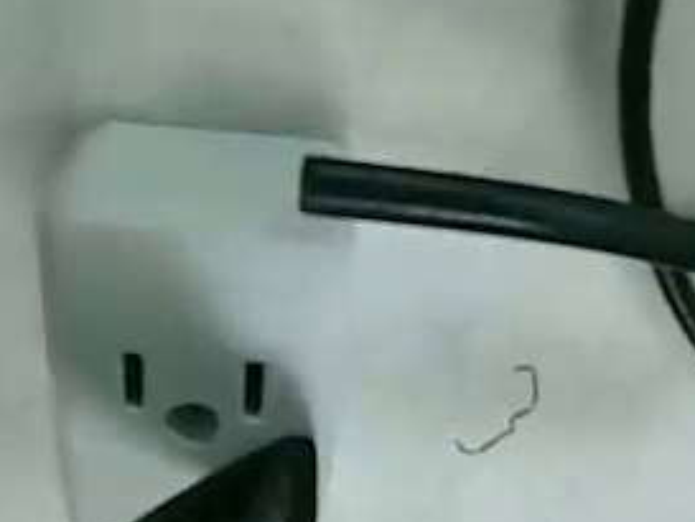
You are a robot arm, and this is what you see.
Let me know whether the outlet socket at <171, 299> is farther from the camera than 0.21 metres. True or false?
false
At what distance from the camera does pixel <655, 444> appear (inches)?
5.2 inches
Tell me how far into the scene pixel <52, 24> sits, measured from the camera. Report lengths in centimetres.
11.7 centimetres
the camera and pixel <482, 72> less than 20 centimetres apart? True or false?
true
